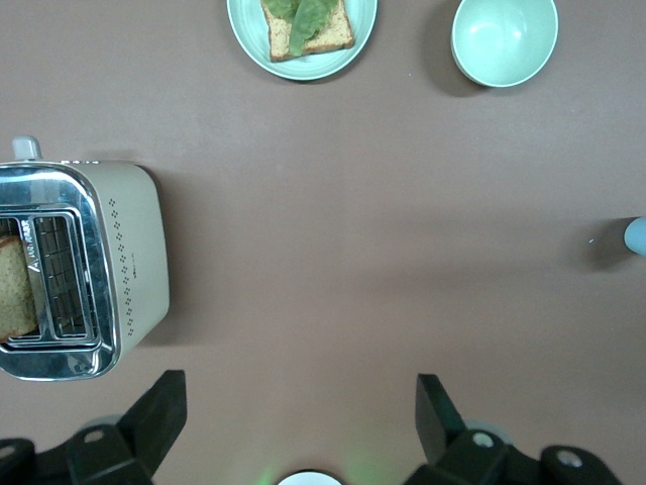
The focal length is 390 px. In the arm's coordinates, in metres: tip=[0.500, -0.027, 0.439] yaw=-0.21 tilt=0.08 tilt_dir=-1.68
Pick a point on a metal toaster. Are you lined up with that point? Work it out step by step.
Metal toaster: at (86, 217)
Going straight down, the gripper lands at: (317, 239)
Offset right in the picture: about -0.245 m
Offset up in the picture: about 0.055 m
Picture right, in the arm's axes = (cos(yaw), sin(yaw)) = (cos(-0.21), sin(-0.21)) = (0.978, -0.208)
Picture up, in the arm's axes = (-sin(yaw), cos(yaw)) = (0.208, 0.978)
Move = offset right * picture right + offset up * picture up = -0.245 * (0.978, -0.208) + 0.055 * (0.208, 0.978) = (-0.228, 0.105) m
Target = tip + move = (0.500, -0.027) + (-0.228, 0.105) = (0.272, 0.078) m
Length of the move = sqrt((-0.228)^2 + 0.105^2) = 0.251 m
Lined up (within 0.02 m)? 0.251 >= 0.02, so no
